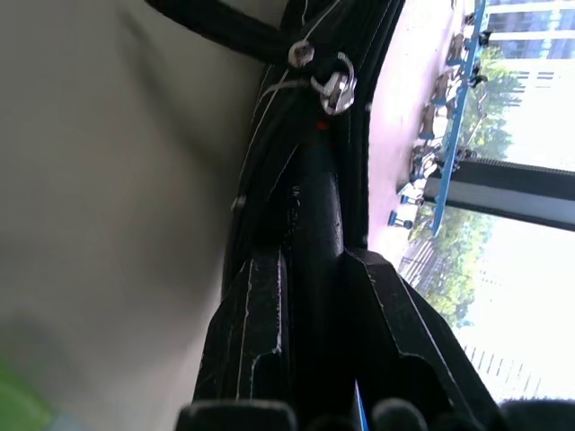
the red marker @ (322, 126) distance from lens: 10.3 cm
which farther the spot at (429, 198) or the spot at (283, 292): the spot at (429, 198)
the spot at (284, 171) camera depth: 10.1 cm
